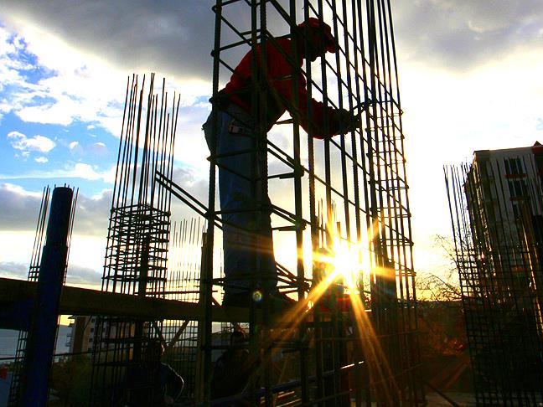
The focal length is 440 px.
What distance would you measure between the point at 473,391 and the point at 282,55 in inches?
529

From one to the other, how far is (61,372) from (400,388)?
1051 centimetres

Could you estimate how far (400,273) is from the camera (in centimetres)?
674

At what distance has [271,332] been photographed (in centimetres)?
297

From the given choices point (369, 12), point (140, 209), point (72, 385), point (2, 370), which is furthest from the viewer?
point (2, 370)

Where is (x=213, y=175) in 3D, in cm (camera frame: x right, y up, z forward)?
(-41, 20, 310)

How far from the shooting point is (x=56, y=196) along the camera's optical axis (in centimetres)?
162

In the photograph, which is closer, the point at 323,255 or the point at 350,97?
the point at 323,255

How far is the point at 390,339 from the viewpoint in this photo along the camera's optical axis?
5.70m

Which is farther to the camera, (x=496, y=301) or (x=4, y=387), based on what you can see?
(x=4, y=387)

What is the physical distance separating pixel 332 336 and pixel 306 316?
0.56m

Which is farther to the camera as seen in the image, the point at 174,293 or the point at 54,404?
the point at 54,404

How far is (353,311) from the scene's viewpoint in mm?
4816

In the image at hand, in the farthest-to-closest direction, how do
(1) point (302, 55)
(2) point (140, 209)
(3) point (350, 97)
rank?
(2) point (140, 209), (3) point (350, 97), (1) point (302, 55)

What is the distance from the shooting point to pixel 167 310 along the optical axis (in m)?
3.34

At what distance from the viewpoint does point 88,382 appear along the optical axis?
37.1 ft

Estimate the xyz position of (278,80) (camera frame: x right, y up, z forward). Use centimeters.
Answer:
(6, 102, 363)

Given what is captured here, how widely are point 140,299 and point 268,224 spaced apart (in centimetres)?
100

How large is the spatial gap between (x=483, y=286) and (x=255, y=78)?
707cm

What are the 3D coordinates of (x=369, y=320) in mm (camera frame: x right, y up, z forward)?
(1200, -1424, 5294)

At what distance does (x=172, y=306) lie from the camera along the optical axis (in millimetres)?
3484

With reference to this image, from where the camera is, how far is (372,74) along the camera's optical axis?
21.2 ft

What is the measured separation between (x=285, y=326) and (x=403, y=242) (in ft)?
14.0
